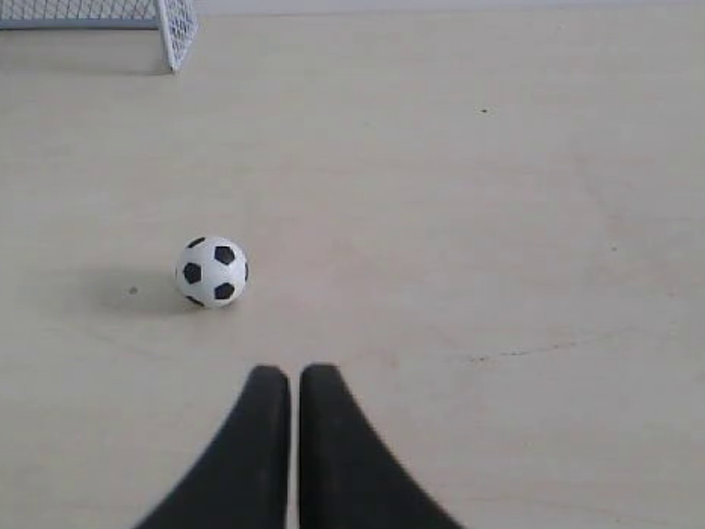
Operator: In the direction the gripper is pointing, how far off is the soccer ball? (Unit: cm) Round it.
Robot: Around 22cm
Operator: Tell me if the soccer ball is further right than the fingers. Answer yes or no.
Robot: No
